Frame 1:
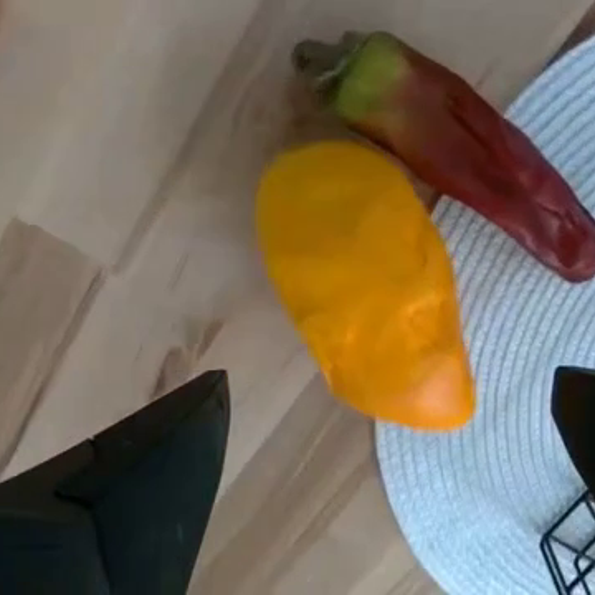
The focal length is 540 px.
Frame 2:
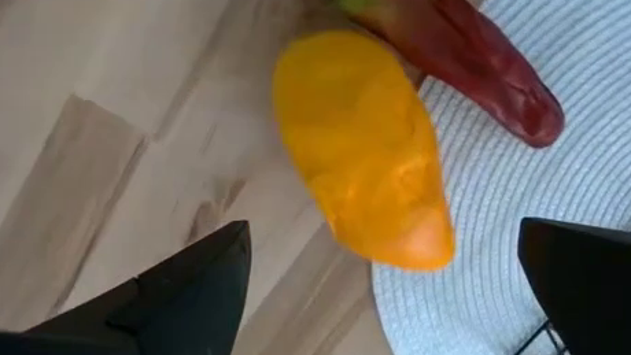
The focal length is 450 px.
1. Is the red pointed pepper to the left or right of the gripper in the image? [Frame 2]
right
